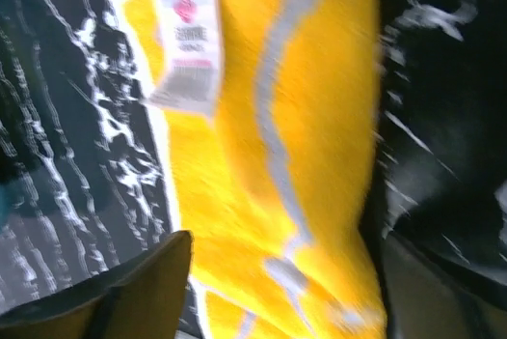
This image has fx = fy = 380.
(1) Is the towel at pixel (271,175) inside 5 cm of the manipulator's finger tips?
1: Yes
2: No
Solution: 1
